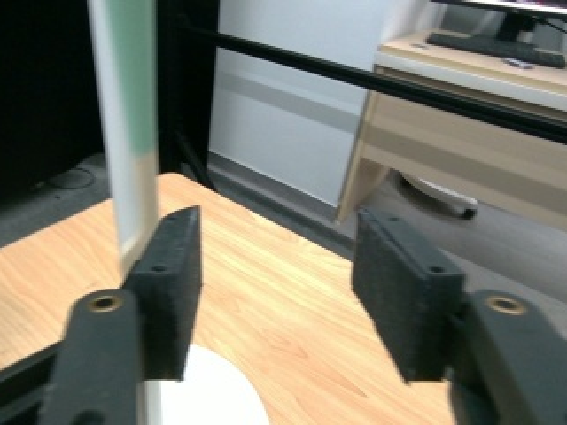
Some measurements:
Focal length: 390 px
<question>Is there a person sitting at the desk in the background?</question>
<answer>No, nobody is sitting at the desk.</answer>
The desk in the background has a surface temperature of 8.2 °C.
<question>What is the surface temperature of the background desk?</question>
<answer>8.2 °C</answer>
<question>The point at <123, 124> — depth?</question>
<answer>15.0 cm</answer>
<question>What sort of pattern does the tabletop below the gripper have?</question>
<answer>Light wood grain</answer>
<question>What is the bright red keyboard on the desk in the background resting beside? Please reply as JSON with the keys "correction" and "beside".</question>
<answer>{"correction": "the keyboard is black, not bright red", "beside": "a monitor stand"}</answer>
